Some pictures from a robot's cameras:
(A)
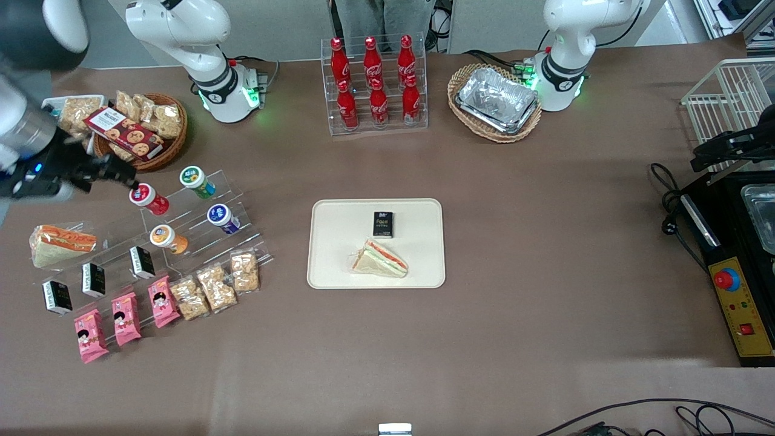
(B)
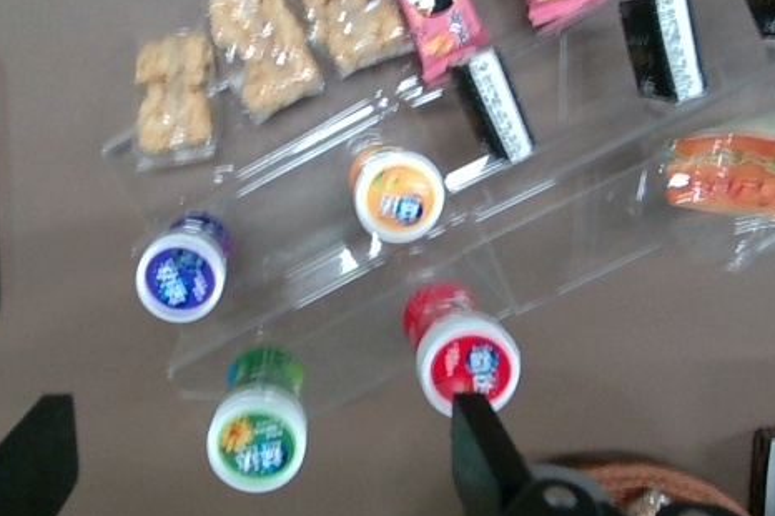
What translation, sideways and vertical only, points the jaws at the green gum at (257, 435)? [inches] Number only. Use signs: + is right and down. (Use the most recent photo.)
-0.8, 4.5

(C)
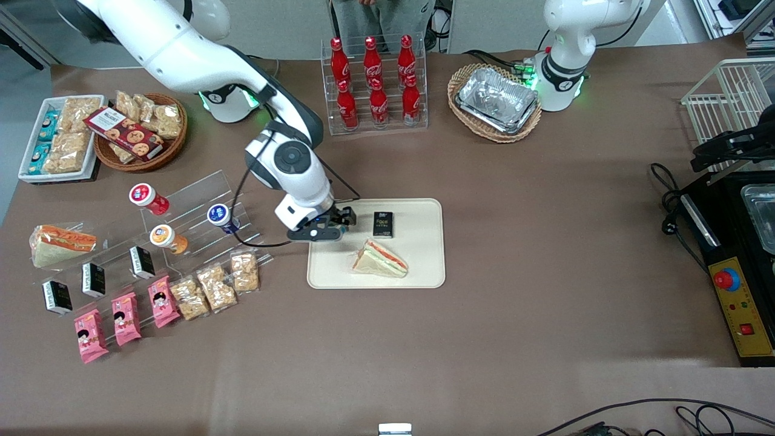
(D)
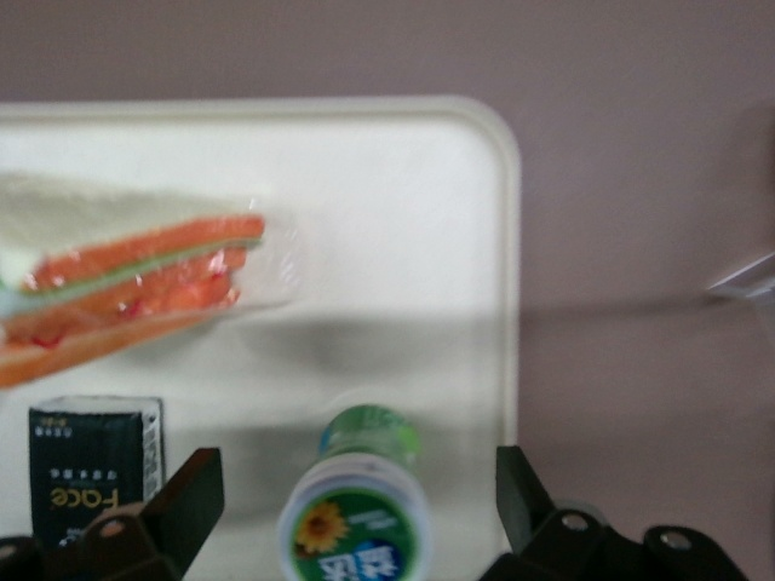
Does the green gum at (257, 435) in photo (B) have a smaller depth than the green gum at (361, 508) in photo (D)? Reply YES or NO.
NO

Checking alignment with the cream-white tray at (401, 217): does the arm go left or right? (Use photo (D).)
right

